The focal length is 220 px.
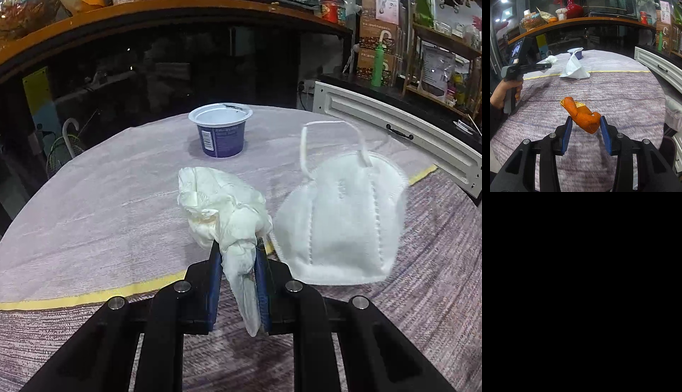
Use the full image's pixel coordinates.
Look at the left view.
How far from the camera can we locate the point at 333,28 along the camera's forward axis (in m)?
0.708

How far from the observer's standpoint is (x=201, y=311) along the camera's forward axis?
0.069 metres

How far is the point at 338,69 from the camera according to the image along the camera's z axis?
0.992 metres

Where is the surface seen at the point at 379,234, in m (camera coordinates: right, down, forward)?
(0.098, 0.028, 0.129)

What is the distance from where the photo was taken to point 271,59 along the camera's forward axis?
49.74 inches

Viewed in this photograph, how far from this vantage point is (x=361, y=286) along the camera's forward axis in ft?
0.519

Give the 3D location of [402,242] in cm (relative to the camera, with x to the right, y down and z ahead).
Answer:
(17.9, 5.3, 18.7)

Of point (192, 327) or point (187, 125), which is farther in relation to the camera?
point (187, 125)

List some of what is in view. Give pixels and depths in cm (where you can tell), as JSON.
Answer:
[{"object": "empty purple yogurt cup", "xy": [220, 131], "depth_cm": 28.9}, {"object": "cluttered wooden shelf", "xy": [153, 10]}, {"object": "cloth-covered table", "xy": [95, 207], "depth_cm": 23.8}, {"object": "crumpled white tissue", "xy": [223, 207], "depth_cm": 12.0}, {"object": "white face mask", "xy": [340, 220], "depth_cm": 14.8}]

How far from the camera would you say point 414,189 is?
25.1cm

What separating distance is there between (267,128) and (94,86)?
1.221 meters

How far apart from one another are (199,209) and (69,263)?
18.2 centimetres

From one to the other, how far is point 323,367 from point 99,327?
71 mm

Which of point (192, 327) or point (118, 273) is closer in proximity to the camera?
point (192, 327)

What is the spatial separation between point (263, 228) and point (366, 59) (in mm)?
1075

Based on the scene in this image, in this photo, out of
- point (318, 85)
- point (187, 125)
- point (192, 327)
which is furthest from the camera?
point (318, 85)

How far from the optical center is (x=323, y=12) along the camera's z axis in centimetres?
68.1

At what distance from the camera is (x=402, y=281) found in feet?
0.505
